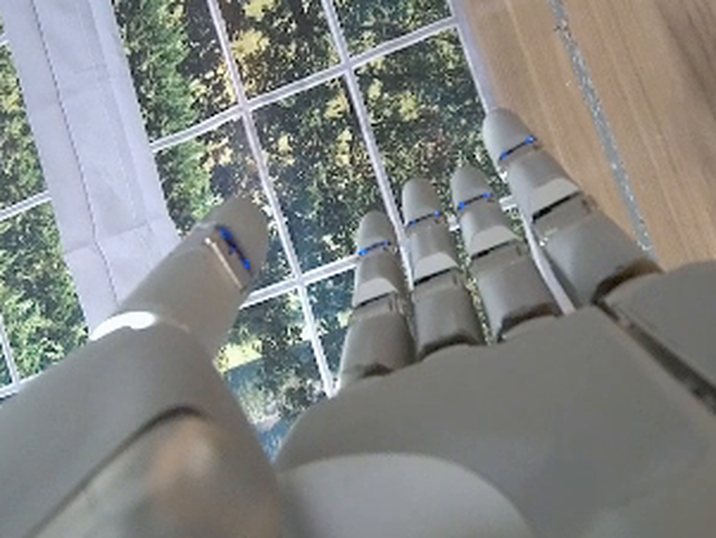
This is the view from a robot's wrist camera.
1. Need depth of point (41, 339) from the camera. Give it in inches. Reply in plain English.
Looking through the camera, point (41, 339) is about 27.9in away.
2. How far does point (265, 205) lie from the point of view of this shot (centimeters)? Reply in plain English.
The distance from the camera to point (265, 205) is 63.7cm.
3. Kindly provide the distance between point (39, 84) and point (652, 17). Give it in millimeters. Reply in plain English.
Measured in 3D, the distance from point (39, 84) to point (652, 17) is 737mm.
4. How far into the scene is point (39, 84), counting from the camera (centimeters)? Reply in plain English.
From the lens, point (39, 84) is about 69.8cm away.
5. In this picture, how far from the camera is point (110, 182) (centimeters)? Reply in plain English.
Relative to the camera, point (110, 182) sits at a depth of 68.1cm.
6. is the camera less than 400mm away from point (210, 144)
no
